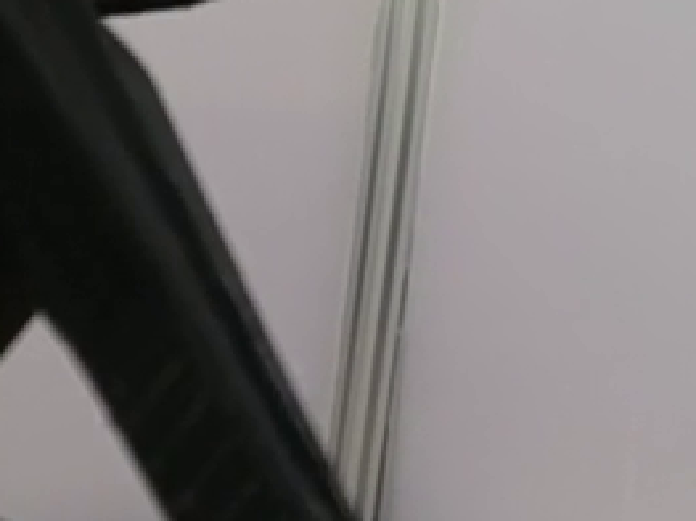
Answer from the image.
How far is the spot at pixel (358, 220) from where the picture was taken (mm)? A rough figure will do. Close to 997 mm.
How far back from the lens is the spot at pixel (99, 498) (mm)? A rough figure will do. That's 893 mm.
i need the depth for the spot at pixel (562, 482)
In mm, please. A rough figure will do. Around 858 mm.
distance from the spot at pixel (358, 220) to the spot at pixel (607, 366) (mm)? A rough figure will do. Roughly 244 mm.
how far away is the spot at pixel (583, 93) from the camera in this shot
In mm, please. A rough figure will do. Close to 862 mm.
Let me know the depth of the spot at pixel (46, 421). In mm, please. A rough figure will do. I'd estimate 861 mm.
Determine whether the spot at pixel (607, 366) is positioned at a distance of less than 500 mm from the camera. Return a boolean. false
